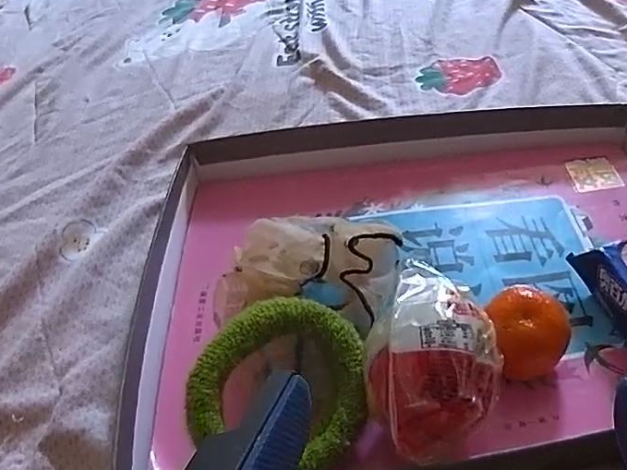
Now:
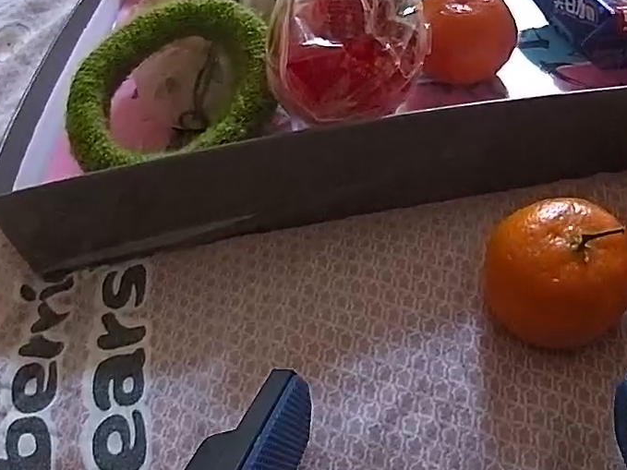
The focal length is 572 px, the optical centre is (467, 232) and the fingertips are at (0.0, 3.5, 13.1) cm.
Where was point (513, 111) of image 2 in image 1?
[569, 446]
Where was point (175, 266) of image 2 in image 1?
out of view
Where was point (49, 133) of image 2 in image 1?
[150, 394]
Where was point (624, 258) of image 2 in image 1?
out of view
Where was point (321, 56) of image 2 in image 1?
[422, 414]
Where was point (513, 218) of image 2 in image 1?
out of view
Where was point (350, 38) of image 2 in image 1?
[445, 398]
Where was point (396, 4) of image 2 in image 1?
[478, 349]
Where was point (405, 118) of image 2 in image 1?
[487, 457]
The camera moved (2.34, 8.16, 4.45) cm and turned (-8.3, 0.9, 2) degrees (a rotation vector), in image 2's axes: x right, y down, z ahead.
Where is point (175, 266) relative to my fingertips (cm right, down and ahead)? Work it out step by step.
Same point in image 1: out of view, so can't triangulate
Depth by eye: about 15.9 cm
Right of the camera: about -9.0 cm
Down from the camera: about 1.1 cm
Offset = (right, down, depth) - fingertips = (-9.0, 1.1, 15.9) - (0.0, 3.5, 13.1) = (-9.0, -2.4, 2.8) cm
Between the fingers? no
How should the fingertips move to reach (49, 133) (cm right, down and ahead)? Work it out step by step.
Same point in image 1: (150, 394)
Lens distortion: too large to triangulate
Depth by eye: about 17.9 cm
Right of the camera: about -16.5 cm
Down from the camera: about -3.9 cm
Offset = (right, down, depth) - fingertips = (-16.5, -3.9, 17.9) - (0.0, 3.5, 13.1) = (-16.5, -7.4, 4.8) cm
Between the fingers? no
